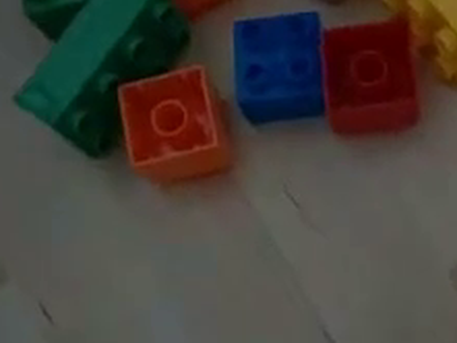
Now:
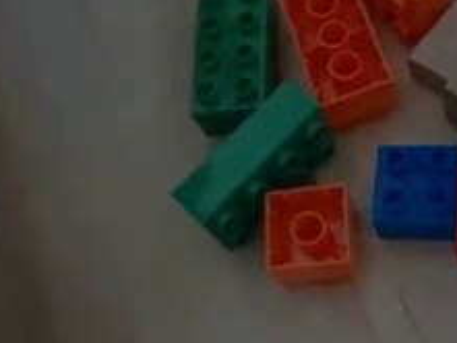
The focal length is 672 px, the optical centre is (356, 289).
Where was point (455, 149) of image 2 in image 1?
[314, 15]
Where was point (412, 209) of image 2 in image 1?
[276, 84]
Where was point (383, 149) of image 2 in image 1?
[238, 25]
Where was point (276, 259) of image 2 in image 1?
[139, 155]
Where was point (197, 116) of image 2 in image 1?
[32, 16]
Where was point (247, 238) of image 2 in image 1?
[109, 142]
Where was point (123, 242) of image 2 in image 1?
out of view
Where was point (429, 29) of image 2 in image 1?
out of view
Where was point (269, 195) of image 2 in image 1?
[122, 88]
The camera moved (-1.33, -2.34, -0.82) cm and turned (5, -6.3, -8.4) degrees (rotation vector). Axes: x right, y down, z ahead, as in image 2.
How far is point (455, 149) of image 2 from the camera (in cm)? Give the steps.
In image 1: (314, 15)
Lens distortion: small
Without the rotation = (314, 15) rotated by (-5, 6.3, 8.4) degrees = (423, 83)
Disparity in y = 83 - 149 = -66 px
Pixels from centre = 83 - 289 = -206 px
Depth = (focal length * move down - pixels from centre * move ahead) / disparity = (672 * (-2.34) - (-206) * (-0.82)) / (-66) = (-1572.48 - 168.92) / (-66) = -1741.4 / (-66) = 26.4 cm
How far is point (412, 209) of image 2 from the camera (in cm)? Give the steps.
In image 1: (276, 84)
Lens distortion: small
Without the rotation = (276, 84) rotated by (-5, 6.3, 8.4) degrees = (377, 143)
Disparity in y = 143 - 209 = -66 px
Pixels from centre = 143 - 289 = -146 px
Depth = (focal length * move down - pixels from centre * move ahead) / disparity = (672 * (-2.34) - (-146) * (-0.82)) / (-66) = (-1572.48 - 119.72) / (-66) = -1692.2 / (-66) = 25.6 cm
